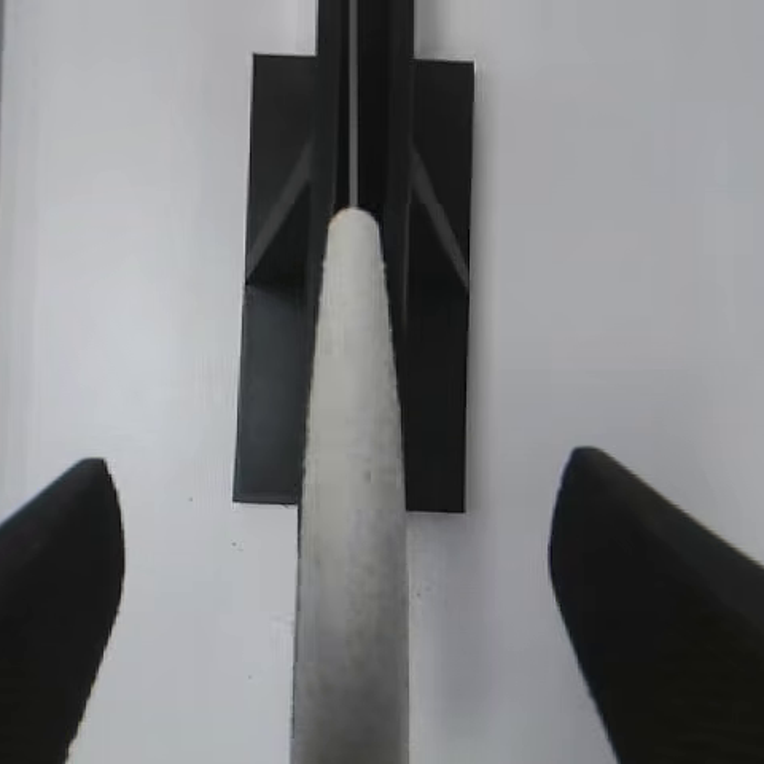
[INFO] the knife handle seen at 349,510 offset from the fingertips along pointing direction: 0.7 centimeters
